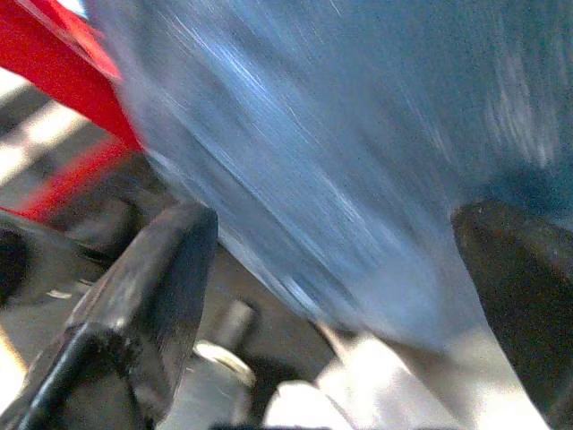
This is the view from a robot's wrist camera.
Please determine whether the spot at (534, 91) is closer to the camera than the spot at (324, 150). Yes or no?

yes

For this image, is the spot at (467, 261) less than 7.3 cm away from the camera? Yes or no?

no

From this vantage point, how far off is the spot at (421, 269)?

about 13 cm

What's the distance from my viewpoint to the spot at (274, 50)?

about 10 cm

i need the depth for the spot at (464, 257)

about 9 cm

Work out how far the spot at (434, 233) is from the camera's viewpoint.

about 11 cm

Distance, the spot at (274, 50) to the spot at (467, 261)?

about 7 cm

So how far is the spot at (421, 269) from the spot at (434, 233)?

about 3 cm

